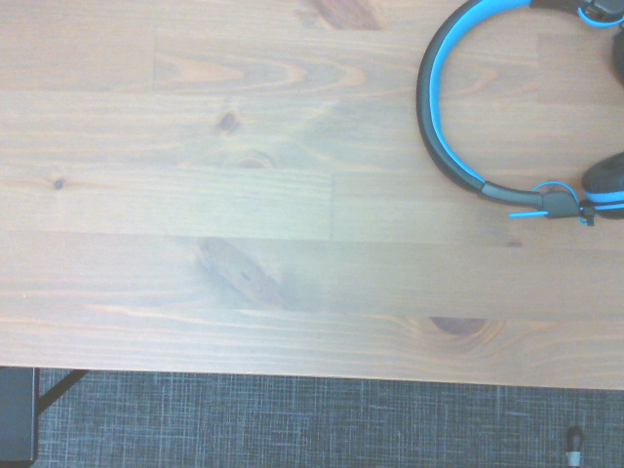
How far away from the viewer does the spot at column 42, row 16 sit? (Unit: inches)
roughly 15.4 in
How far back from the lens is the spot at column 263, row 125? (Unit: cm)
roughly 38.3 cm
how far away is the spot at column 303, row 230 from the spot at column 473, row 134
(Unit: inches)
roughly 4.9 in
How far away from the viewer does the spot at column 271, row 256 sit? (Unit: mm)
roughly 377 mm
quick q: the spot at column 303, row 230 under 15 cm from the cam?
no
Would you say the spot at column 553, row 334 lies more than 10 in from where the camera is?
yes
